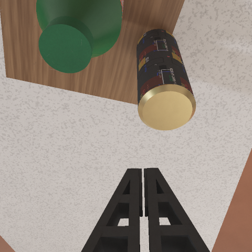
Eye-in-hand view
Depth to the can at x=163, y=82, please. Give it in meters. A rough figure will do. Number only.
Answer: 0.21
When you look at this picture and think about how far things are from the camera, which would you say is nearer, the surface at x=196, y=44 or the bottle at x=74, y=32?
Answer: bottle at x=74, y=32
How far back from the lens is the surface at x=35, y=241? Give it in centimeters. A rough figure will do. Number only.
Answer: 71
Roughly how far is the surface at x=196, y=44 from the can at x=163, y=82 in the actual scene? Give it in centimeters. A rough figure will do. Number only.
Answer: 14
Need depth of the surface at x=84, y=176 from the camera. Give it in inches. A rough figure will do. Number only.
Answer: 20
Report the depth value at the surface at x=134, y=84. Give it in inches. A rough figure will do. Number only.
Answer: 14
